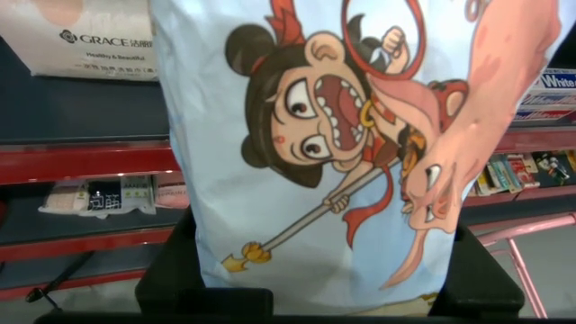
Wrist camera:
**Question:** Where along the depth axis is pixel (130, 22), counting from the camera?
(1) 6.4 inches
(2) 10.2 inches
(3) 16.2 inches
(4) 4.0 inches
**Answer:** 2

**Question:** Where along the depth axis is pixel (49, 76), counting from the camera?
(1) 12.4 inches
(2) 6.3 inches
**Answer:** 1

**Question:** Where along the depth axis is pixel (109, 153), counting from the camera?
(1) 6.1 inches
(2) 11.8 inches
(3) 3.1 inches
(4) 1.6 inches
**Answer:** 2

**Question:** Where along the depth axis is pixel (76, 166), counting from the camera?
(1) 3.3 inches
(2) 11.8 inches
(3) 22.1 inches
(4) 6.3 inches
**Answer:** 2

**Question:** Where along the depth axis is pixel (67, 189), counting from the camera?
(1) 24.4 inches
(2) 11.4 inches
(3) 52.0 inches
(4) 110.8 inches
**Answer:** 1

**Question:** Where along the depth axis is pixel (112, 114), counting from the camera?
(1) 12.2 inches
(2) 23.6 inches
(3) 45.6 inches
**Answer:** 1

